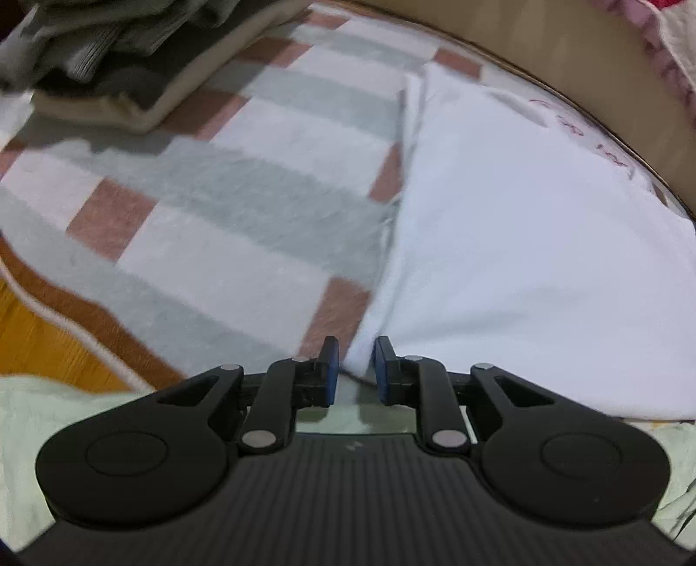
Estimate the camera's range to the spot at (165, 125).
24.2 centimetres
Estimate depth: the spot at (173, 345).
16.7 centimetres
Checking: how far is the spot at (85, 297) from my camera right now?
16.3 centimetres
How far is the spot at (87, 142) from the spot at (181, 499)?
33.0 centimetres
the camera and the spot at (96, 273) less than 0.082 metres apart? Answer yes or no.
No
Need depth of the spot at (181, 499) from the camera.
4.0 centimetres
